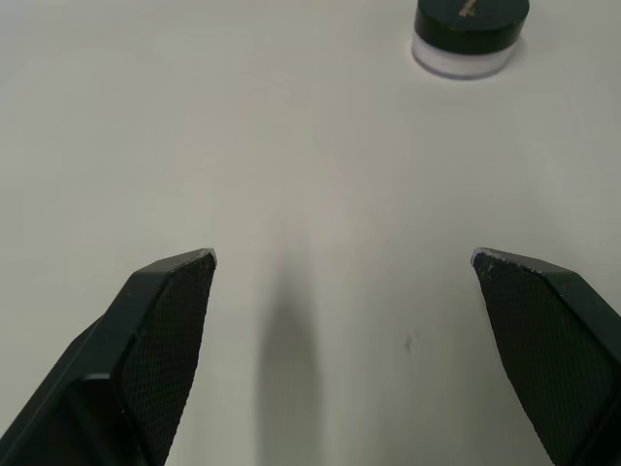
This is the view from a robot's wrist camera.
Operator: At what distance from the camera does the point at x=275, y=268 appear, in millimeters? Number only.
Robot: 139
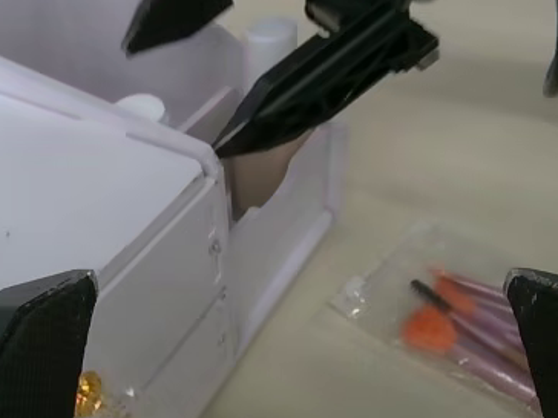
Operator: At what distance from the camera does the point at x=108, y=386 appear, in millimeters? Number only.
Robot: 169
